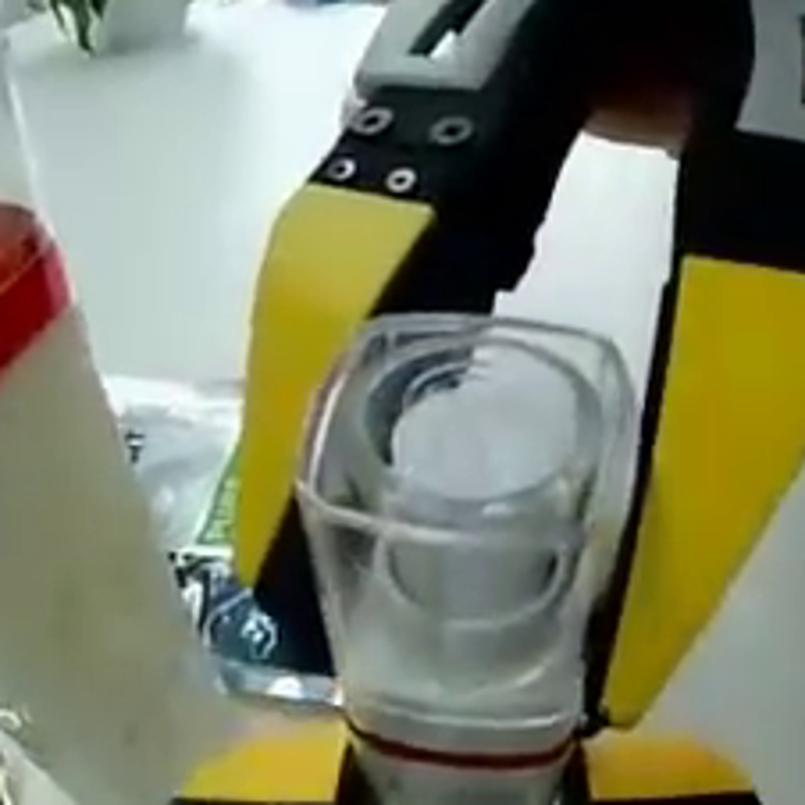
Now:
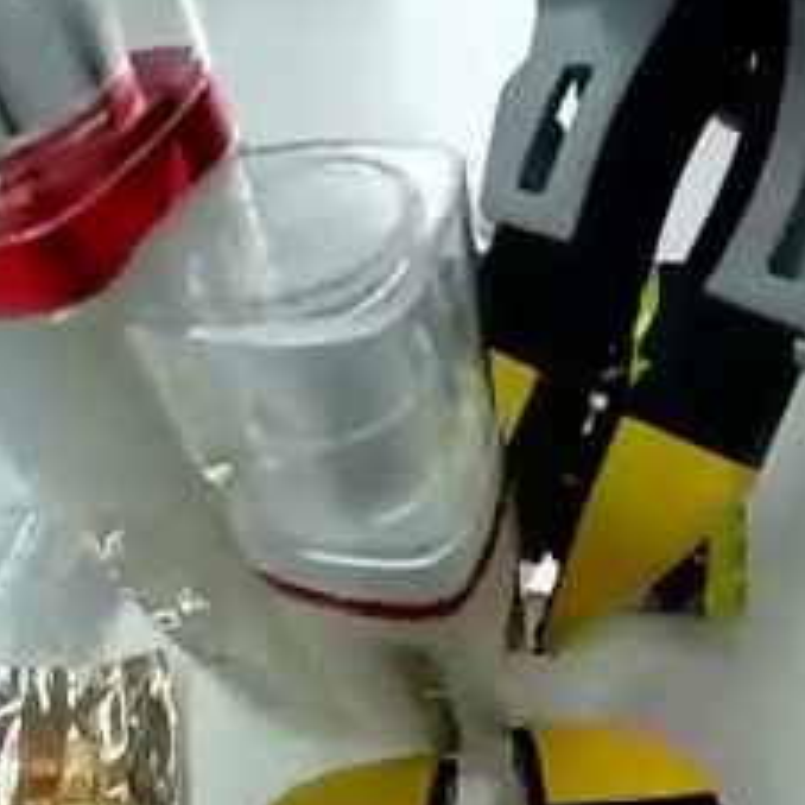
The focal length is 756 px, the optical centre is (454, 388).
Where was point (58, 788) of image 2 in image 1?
out of view
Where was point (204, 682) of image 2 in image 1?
[38, 776]
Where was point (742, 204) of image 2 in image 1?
moved
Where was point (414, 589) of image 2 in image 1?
moved
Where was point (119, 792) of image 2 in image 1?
out of view
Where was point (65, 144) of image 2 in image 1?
out of view
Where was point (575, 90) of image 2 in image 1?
moved
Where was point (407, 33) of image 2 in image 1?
[255, 157]
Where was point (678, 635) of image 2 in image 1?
hidden
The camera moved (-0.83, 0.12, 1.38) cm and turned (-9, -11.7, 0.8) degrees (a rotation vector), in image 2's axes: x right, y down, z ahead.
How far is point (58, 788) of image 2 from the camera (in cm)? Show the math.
Same point in image 1: out of view, so can't triangulate
Depth by eye ≈ 14.0 cm
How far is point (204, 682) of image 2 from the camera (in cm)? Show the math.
Same point in image 1: (38, 776)
Lens distortion: too large to triangulate
Depth by eye ≈ 15.9 cm
